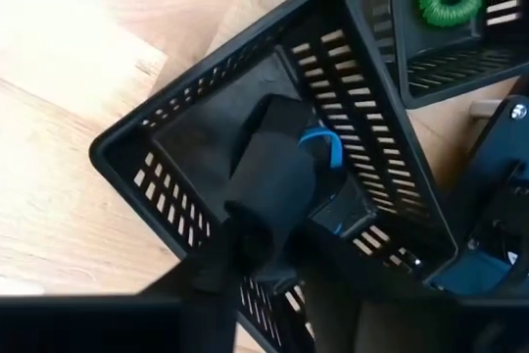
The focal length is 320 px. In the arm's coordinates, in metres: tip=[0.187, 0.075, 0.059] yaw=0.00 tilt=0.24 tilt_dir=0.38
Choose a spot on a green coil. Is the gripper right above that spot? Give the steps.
Green coil: pixel (445, 15)
Spot straight below the gripper: (271, 229)
Error right in the image ~ 0.121 m
Error up in the image ~ 0.085 m
Image right, in the arm's axes = (cos(yaw), sin(yaw)) = (cos(0.00), sin(0.00)) = (1.000, 0.000)
Image up, in the arm's axes = (-sin(yaw), cos(yaw)) = (0.000, 1.000)
Move = error right * image right + error up * image up = 0.121 * (1.000, 0.000) + 0.085 * (0.000, 1.000) = (0.121, 0.085) m
Goal = tip + move = (0.187, 0.075) + (0.121, 0.085) = (0.308, 0.160) m
Length of the move = sqrt(0.121**2 + 0.085**2) = 0.148 m
Lined up (within 0.02 m)? 0.148 >= 0.02, so no
